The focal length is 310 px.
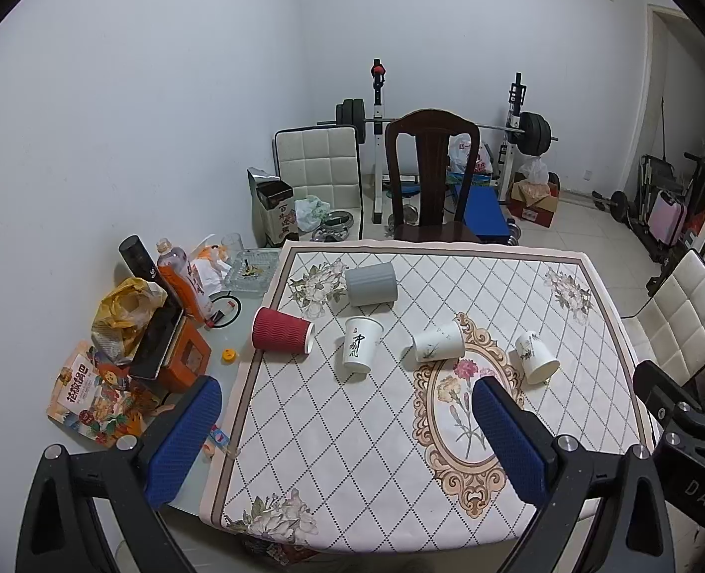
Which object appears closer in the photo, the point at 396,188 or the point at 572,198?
the point at 396,188

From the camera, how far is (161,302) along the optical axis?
1.744 ft

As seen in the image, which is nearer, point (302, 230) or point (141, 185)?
point (141, 185)

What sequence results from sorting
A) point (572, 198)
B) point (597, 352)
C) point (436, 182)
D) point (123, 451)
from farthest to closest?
point (572, 198), point (436, 182), point (597, 352), point (123, 451)

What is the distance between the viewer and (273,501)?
0.389 meters

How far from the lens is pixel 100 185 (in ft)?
1.390

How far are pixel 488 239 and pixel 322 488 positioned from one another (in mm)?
1573

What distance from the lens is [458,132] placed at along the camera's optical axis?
1121mm

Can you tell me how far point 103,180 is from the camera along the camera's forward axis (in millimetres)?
431

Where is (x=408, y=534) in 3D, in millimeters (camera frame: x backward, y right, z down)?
(-341, 87, 372)

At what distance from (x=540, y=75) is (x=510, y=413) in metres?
2.623

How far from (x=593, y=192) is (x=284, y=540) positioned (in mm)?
3371

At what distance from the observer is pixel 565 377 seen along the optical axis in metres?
0.491

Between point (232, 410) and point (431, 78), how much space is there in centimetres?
228.7

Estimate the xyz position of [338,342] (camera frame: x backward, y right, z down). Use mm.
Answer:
(-599, -28, 111)

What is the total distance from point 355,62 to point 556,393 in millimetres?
2212

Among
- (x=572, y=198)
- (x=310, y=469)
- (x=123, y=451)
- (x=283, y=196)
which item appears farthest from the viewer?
(x=572, y=198)

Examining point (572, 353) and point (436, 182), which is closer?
point (572, 353)

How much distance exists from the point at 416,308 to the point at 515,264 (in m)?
0.315

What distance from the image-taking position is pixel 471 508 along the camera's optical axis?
35.8cm

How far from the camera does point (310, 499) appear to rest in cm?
39.2

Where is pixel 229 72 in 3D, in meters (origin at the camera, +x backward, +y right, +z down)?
(-0.825, -0.430, -0.761)

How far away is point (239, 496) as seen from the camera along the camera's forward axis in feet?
1.283
